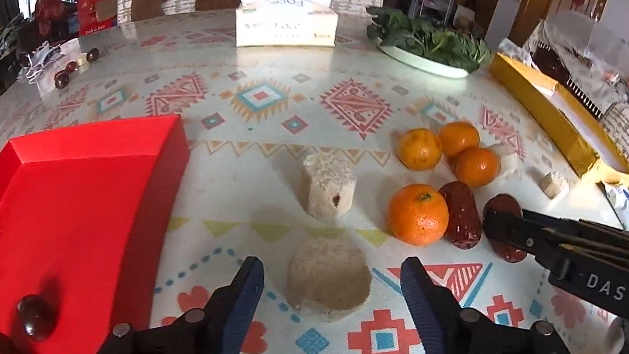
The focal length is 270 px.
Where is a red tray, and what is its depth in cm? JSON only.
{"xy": [103, 248], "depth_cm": 11.6}
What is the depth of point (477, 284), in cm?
14.2
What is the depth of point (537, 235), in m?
0.114
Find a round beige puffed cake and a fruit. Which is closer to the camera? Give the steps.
Round beige puffed cake: at (329, 278), depth ≈ 10.4 cm
Fruit: at (417, 209), depth ≈ 13.7 cm
Comparison: 10.4 < 13.7
Answer: round beige puffed cake
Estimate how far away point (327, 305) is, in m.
0.099
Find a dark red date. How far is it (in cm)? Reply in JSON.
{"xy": [463, 232], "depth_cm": 14.4}
